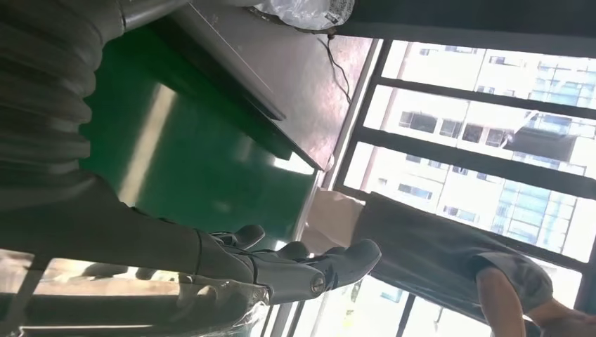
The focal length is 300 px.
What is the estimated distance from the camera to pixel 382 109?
7.395 ft

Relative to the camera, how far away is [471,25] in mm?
319
